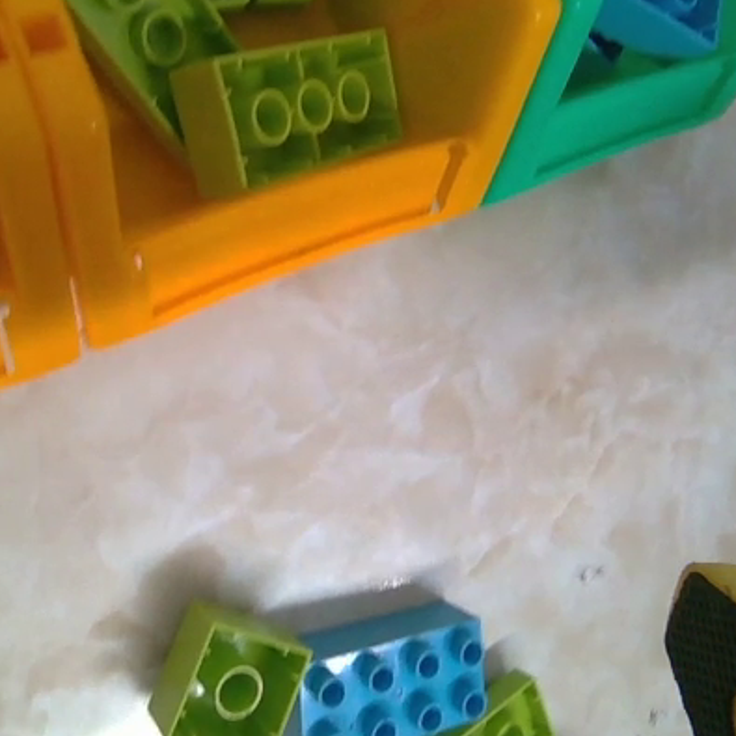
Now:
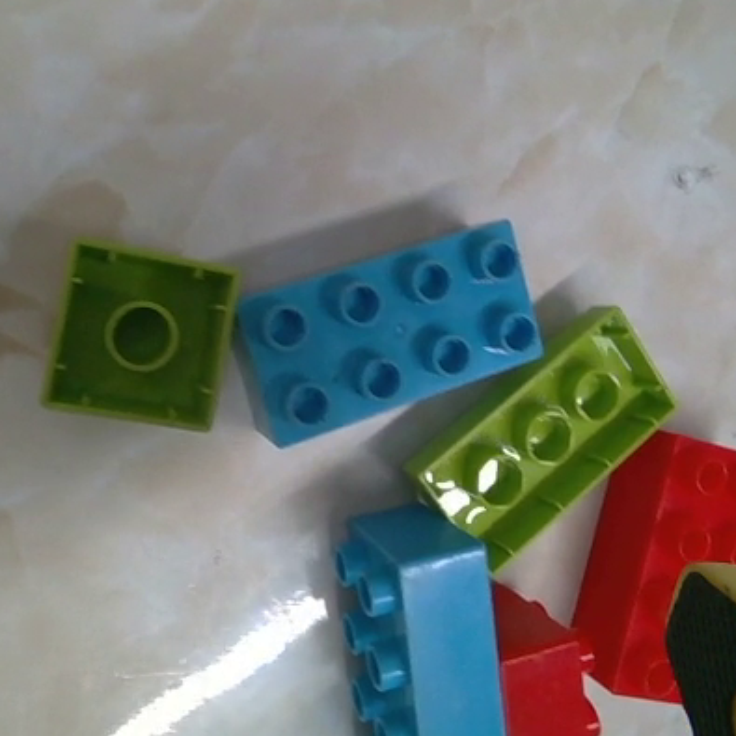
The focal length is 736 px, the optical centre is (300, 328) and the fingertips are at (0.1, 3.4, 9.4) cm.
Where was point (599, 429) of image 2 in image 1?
out of view
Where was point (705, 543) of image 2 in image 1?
out of view
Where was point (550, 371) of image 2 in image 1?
[484, 722]
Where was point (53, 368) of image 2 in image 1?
[177, 715]
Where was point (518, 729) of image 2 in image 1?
out of view
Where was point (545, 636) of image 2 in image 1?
out of view
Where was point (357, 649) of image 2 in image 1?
out of view
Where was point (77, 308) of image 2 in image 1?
[202, 671]
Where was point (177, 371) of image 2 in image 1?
[256, 719]
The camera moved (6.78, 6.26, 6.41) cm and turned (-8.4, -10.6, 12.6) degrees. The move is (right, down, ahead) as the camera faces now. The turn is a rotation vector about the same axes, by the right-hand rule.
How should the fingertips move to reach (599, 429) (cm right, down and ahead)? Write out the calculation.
In image 1: out of view, so can't triangulate
Depth by eye ~ 18.1 cm
Right of the camera = (x - centre x) * depth / focal length = (599 - 300) * 18.1 / 736 = 7.4 cm
Down from the camera = (y - centre y) * depth / focal length = (429 - 328) * 18.1 / 736 = 2.5 cm
Offset = (right, down, depth) - fingertips = (7.4, 2.5, 18.1) - (0.1, 3.4, 9.4) = (7.3, -0.9, 8.7) cm
If I closed now, would that point be between the fingertips? no
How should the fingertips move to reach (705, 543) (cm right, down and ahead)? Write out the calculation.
In image 1: out of view, so can't triangulate
Depth by eye ~ 17.3 cm
Right of the camera = (x - centre x) * depth / focal length = (705 - 300) * 17.3 / 736 = 9.5 cm
Down from the camera = (y - centre y) * depth / focal length = (543 - 328) * 17.3 / 736 = 5.1 cm
Offset = (right, down, depth) - fingertips = (9.5, 5.1, 17.3) - (0.1, 3.4, 9.4) = (9.4, 1.7, 7.9) cm
If I closed now, would that point be between the fingertips? no
